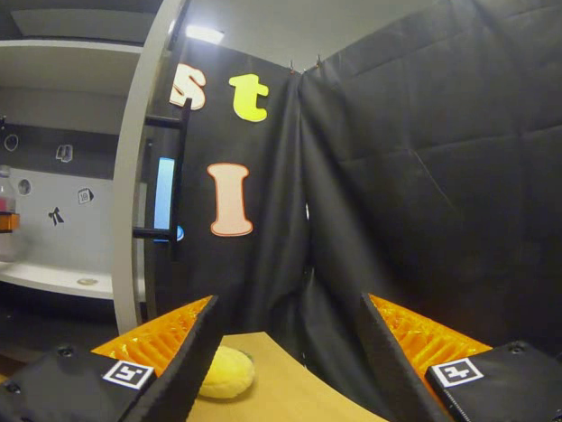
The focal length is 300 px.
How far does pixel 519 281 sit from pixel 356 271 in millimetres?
543

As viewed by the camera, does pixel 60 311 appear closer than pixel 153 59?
No

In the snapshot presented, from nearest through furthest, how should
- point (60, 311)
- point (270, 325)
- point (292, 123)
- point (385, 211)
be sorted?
point (60, 311), point (385, 211), point (270, 325), point (292, 123)

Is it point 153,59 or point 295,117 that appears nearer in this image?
point 153,59

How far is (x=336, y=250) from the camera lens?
1.026 meters

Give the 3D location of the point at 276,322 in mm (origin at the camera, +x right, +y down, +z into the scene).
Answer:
(-20, 526, 1117)

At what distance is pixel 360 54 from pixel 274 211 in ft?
2.720

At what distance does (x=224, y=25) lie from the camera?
1816 millimetres

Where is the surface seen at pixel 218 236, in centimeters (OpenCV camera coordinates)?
(-23.2, 11.1, 106.0)

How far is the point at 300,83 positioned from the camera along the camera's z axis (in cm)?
132.9

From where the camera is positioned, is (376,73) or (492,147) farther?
(376,73)

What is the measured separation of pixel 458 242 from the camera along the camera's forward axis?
0.670 m

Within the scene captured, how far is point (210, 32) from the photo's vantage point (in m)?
1.844

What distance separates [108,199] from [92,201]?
1.86 inches

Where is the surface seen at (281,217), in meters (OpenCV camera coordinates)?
(0.004, 0.030, 1.182)

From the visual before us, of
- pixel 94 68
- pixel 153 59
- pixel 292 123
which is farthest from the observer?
pixel 292 123

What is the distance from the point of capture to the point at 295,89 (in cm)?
132.6

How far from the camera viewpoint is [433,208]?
74.0cm

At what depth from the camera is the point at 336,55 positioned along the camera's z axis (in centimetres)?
111.8

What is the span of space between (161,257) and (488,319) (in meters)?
1.040

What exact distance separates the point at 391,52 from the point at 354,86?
0.718 ft

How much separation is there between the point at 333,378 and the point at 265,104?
4.356ft

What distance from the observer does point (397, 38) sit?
824mm
